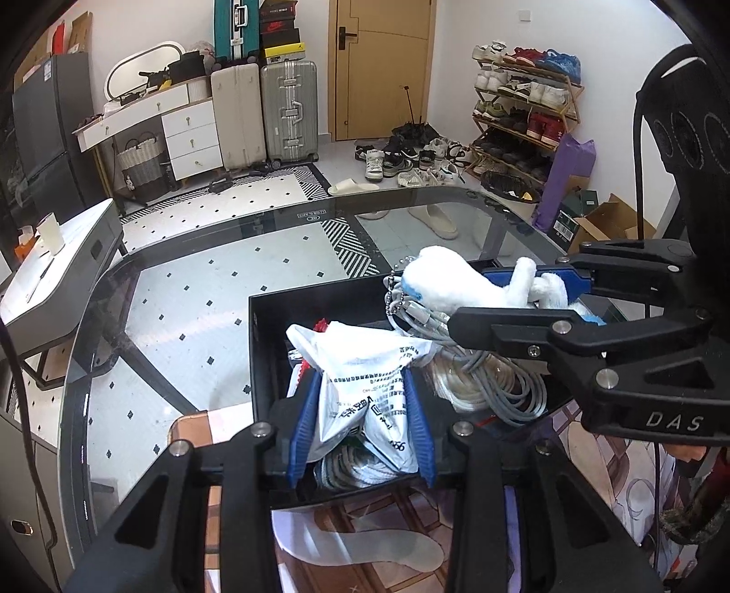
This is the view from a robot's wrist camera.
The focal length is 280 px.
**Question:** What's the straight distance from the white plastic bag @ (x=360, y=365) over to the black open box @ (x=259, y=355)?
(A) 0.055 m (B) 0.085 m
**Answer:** (A) 0.055 m

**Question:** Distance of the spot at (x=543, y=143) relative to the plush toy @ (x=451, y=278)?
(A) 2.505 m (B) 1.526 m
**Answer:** (B) 1.526 m

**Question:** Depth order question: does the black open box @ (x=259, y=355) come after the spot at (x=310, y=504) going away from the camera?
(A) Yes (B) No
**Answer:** (A) Yes

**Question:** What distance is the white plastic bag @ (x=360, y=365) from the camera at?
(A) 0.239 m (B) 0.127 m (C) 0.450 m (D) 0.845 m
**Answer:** (B) 0.127 m

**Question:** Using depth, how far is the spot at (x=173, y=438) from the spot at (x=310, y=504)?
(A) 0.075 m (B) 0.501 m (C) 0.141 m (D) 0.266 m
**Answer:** (C) 0.141 m

